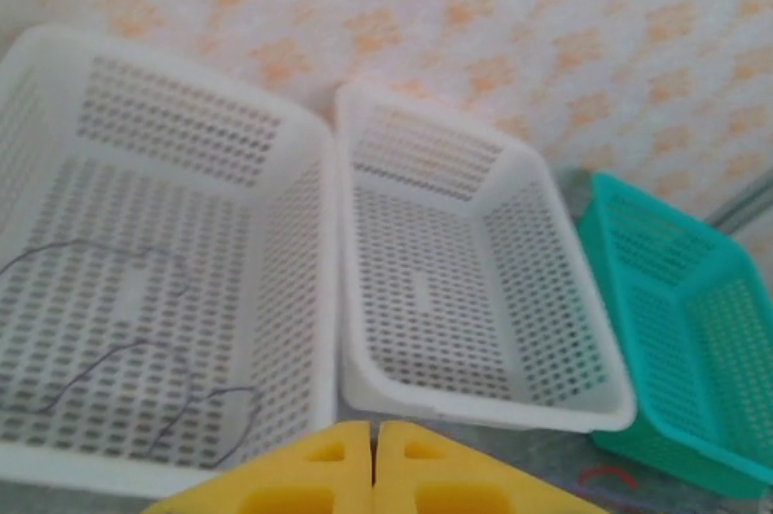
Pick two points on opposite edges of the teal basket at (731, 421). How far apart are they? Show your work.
Real span ~ 37.1 cm
Edge pixels: (596, 175), (738, 496)
Span in pixels = sqrt((738 - 596)**2 + (496 - 175)**2) = 351 px
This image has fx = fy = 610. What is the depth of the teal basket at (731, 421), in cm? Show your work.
Distance from the camera = focal length * real span / span in pixels = 610 * 37.1 / 351 = 64.5 cm
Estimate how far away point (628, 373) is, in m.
0.538
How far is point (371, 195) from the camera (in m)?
0.680
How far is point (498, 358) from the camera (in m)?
0.612
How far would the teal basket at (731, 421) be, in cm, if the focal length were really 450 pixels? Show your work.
Distance from the camera = focal length * real span / span in pixels = 450 * 37.1 / 351 = 47.6 cm
